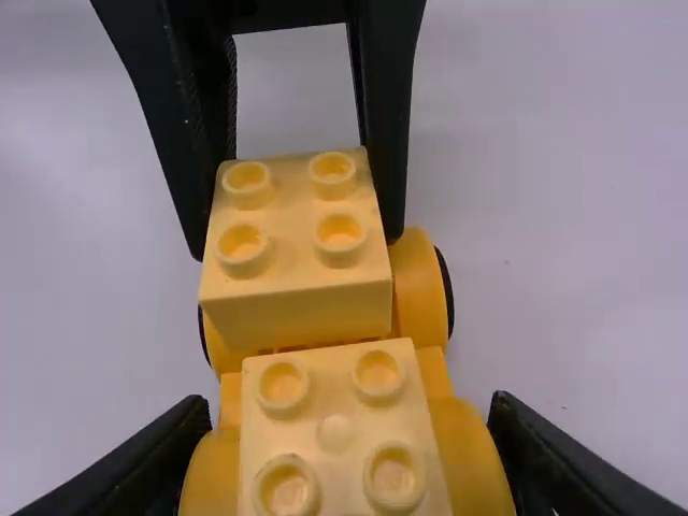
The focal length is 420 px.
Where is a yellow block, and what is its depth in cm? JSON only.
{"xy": [297, 273], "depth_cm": 7.2}
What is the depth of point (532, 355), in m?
0.117
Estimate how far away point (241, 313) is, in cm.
7.4
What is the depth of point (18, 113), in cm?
21.1
